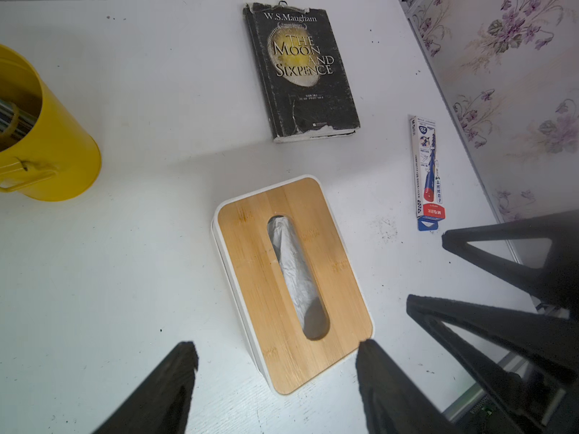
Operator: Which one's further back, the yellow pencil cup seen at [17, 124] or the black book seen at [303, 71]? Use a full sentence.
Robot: Between the yellow pencil cup seen at [17, 124] and the black book seen at [303, 71], the greater distance from the camera belongs to the black book.
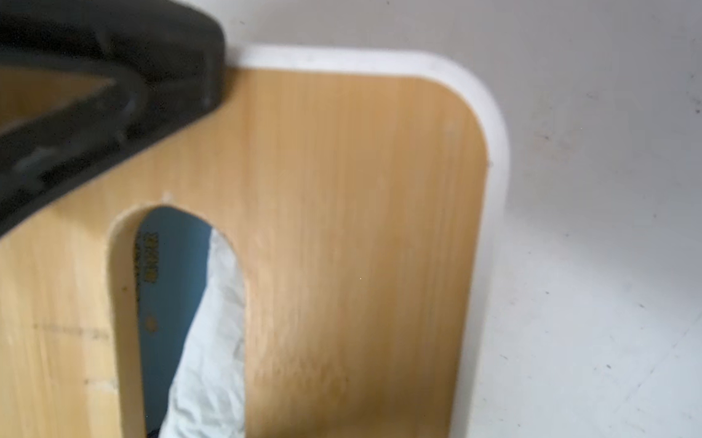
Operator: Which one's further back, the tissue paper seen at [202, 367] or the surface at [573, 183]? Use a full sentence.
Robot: Between the tissue paper seen at [202, 367] and the surface at [573, 183], the greater distance from the camera belongs to the surface at [573, 183].
